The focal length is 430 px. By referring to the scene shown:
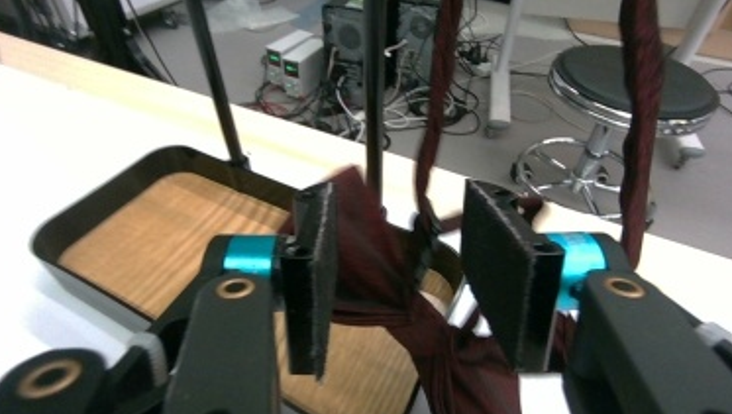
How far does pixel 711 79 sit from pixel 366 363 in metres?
2.317

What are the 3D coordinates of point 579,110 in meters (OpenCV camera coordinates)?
(0.424, -0.191, 0.850)

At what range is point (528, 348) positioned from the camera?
0.077 metres

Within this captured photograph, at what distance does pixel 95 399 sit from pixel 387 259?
0.308 ft

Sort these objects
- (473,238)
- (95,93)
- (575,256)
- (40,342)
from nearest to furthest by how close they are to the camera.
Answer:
(575,256), (473,238), (40,342), (95,93)

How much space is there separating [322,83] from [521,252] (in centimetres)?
155.5

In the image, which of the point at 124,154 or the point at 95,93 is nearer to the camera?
the point at 124,154

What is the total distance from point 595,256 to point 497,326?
0.077ft

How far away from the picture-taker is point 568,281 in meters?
0.074

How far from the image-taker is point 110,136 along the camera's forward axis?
0.316 meters

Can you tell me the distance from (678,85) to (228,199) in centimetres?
96.9

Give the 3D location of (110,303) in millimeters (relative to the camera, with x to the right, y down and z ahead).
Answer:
(-112, 42, 185)

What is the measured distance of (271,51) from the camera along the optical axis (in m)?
1.607

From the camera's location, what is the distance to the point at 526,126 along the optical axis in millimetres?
1533

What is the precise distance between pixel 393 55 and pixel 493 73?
0.400 metres

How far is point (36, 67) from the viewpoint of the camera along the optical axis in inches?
17.13

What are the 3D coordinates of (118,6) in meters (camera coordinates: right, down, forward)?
(-0.670, -0.542, 1.124)

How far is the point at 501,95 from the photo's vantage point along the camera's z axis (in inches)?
61.23

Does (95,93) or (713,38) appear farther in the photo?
(713,38)

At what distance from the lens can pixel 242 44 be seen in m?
1.992

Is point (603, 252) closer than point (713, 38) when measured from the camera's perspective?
Yes

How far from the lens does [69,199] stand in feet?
0.873

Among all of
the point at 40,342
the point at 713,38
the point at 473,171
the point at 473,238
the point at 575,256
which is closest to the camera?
the point at 575,256
